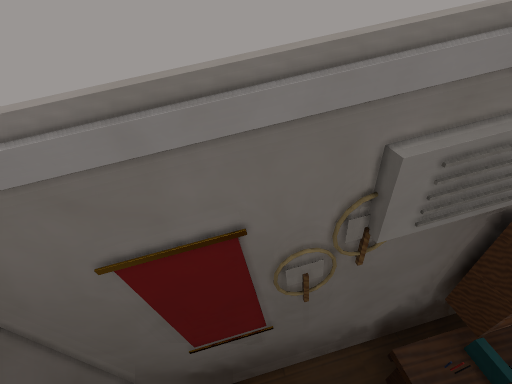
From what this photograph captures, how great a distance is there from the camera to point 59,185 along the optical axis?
24.49 inches

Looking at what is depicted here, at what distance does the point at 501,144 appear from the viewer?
0.77 metres

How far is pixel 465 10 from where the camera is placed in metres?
0.57

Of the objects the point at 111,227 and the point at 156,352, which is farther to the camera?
the point at 156,352

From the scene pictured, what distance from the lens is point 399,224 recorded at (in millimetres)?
937

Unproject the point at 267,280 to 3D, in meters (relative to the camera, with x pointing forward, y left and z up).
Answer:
(1.166, -0.059, -0.451)

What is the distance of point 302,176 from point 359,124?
23.6 centimetres

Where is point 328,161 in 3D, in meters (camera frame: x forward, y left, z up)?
(0.770, -0.244, 0.103)

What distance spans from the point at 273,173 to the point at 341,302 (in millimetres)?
1254

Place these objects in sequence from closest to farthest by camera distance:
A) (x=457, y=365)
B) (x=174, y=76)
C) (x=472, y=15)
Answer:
1. (x=174, y=76)
2. (x=472, y=15)
3. (x=457, y=365)

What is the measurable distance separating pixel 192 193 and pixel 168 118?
270 millimetres

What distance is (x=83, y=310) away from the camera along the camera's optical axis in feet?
3.26

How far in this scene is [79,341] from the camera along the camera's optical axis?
3.754 ft

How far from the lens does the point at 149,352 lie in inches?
54.98

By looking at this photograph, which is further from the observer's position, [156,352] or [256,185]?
[156,352]

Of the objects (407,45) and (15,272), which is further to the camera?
(15,272)

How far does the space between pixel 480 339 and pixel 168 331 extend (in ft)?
6.37

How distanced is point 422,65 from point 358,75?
17.5cm

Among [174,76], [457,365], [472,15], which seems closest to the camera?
[174,76]

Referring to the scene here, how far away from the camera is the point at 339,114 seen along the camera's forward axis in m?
0.67

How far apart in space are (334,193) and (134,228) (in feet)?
2.38

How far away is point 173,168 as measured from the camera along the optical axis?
663 millimetres

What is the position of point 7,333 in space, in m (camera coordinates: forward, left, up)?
(0.961, 1.044, -0.595)
